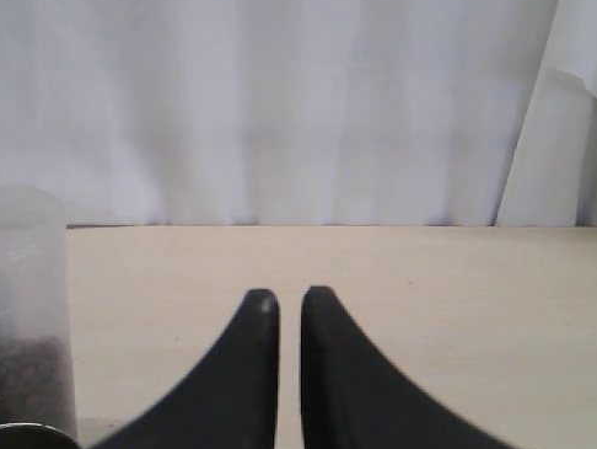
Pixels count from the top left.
1. quick check: the point at (x=17, y=26) or the point at (x=525, y=385) closer to cam?
The point at (x=525, y=385)
2. What's the camera's distance to the point at (x=12, y=113)? (in cm)
About 64.6cm
3. What's the camera's distance to the point at (x=136, y=10)? (in cm)
About 61.4cm
4. Depth estimate for the point at (x=272, y=284), please. (in cm)
About 61.4cm
5. Camera-to-point at (x=4, y=87) range? (in cm)
About 63.2cm
6. In this picture, how far from the camera is the point at (x=561, y=270)? (in cm)
About 67.7cm
7. How far off is the point at (x=17, y=26) from the point at (x=136, y=10)? (in cm)
About 12.3cm
